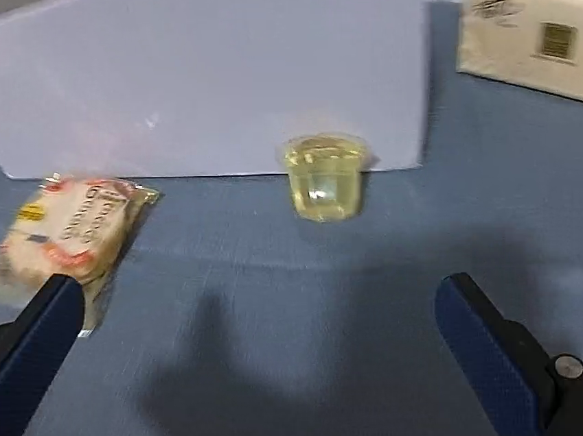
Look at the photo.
In normalised coordinates running from -1 at the right edge to +1 at the left edge, is the tissue pack's horizontal coordinate positive or negative? negative
If the tissue pack were shoved to the right across the picture, would it head toward the middle or the edge? the edge
